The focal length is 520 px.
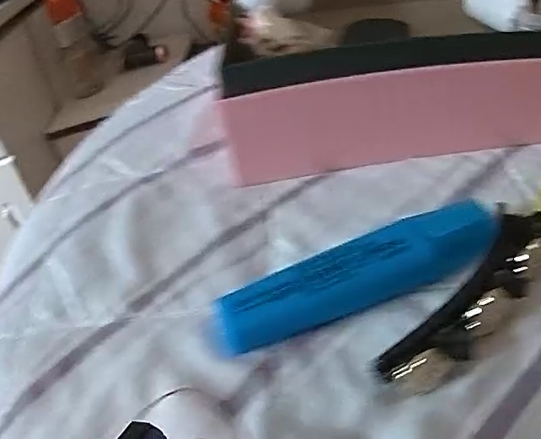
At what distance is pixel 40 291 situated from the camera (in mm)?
212

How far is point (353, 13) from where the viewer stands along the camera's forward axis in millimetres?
396

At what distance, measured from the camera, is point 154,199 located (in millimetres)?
246

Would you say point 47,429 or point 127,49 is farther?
point 127,49

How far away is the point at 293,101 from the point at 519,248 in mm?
111

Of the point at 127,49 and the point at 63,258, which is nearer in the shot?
the point at 63,258

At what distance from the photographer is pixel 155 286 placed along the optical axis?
0.199 meters

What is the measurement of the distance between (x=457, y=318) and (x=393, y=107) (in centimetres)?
10.7

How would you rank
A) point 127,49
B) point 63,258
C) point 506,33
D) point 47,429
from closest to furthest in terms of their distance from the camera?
point 47,429, point 506,33, point 63,258, point 127,49

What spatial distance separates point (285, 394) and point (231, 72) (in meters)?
0.132

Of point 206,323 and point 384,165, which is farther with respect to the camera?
point 384,165

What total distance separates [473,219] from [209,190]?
12.3 cm

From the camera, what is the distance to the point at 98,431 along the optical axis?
153 millimetres

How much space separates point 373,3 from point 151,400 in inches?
14.37

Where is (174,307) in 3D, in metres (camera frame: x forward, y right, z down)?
(0.189, -0.036, 0.031)

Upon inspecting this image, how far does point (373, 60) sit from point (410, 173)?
0.053 m

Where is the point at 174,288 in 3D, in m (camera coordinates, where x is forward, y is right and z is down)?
(0.197, -0.037, 0.026)

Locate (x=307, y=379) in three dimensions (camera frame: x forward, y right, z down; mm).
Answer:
(154, 11, 49)

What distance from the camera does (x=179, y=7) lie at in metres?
1.276

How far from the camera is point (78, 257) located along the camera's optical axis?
223 millimetres

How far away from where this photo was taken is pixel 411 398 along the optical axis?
0.461ft

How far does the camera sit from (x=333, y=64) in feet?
0.693

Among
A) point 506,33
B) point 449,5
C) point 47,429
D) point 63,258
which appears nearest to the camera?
point 47,429
